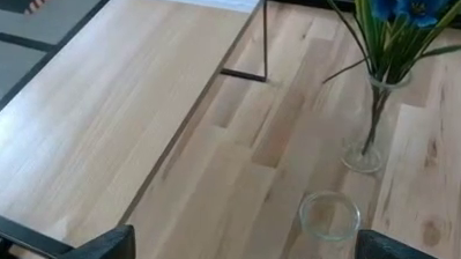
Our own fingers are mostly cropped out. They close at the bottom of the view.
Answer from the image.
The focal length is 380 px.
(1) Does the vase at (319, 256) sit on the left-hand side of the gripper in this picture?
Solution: No.
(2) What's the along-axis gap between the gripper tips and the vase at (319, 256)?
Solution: 279 millimetres.
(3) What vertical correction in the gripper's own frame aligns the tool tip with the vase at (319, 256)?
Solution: Down: 170 millimetres.
